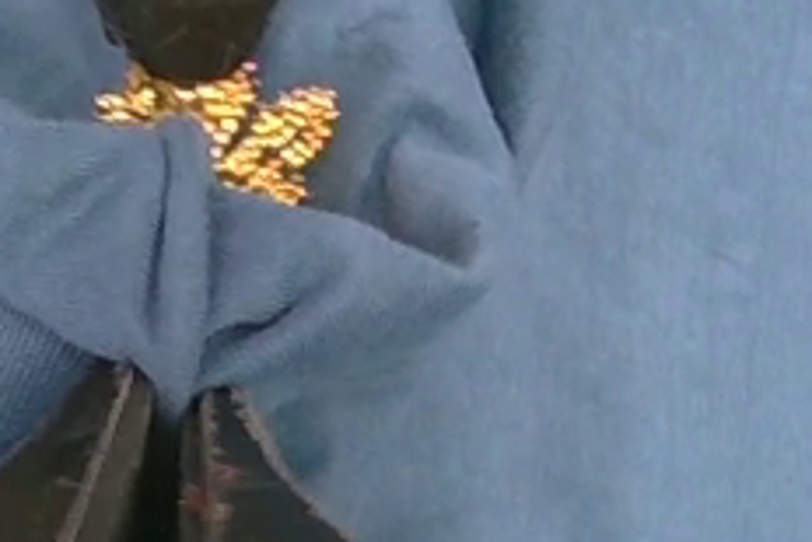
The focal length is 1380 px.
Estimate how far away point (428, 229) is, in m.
0.158
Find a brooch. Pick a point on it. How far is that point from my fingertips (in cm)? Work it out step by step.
Where the fingertips would meet: pixel (166, 391), depth ≈ 14.9 cm
Brooch: pixel (229, 127), depth ≈ 14.6 cm
Forward = object depth − fingertip depth = 14.6 − 14.9 = -0.3 cm
Right of the fingertips ≈ 0.7 cm
Down from the fingertips ≈ -2.8 cm
Straight-line distance = √(forward² + right² + down²) = √((-0.3)² + 0.7² + (-2.8)²) = 2.9 cm
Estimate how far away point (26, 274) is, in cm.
13.8
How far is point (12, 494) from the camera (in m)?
0.101
